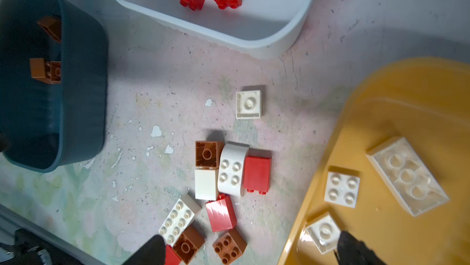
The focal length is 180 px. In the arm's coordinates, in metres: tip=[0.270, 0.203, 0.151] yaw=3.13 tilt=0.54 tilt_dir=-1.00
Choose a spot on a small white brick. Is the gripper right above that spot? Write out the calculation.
Small white brick: pixel (180, 217)
Where the gripper would land: (280, 180)
Gap right in the picture ≈ -0.137 m
Gap up in the picture ≈ -0.054 m
Picture right, in the arm's axes = (cos(yaw), sin(yaw)) = (cos(3.13), sin(3.13)) = (-1.000, 0.012)
Picture up, in the arm's axes = (-sin(yaw), cos(yaw)) = (-0.012, -1.000)
Move = gap right × picture right + gap up × picture up = -0.137 × (-1.000, 0.012) + (-0.054) × (-0.012, -1.000) = (0.138, 0.052) m
Goal = tip + move = (0.270, 0.203) + (0.138, 0.052) = (0.408, 0.255) m
Distance to move = √(0.138² + 0.052²) = 0.147 m
Lined up (within 0.02 m)? 0.147 ≥ 0.02, so no
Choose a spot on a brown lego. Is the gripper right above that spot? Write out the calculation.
Brown lego: pixel (229, 247)
Where the gripper would land: (280, 180)
Gap right in the picture ≈ -0.064 m
Gap up in the picture ≈ -0.082 m
Picture right, in the arm's axes = (cos(yaw), sin(yaw)) = (cos(3.13), sin(3.13)) = (-1.000, 0.012)
Picture up, in the arm's axes = (-sin(yaw), cos(yaw)) = (-0.012, -1.000)
Move = gap right × picture right + gap up × picture up = -0.064 × (-1.000, 0.012) + (-0.082) × (-0.012, -1.000) = (0.065, 0.081) m
Goal = tip + move = (0.270, 0.203) + (0.065, 0.081) = (0.335, 0.284) m
Distance to move = √(0.065² + 0.081²) = 0.104 m
Lined up (within 0.02 m)? 0.104 ≥ 0.02, so no
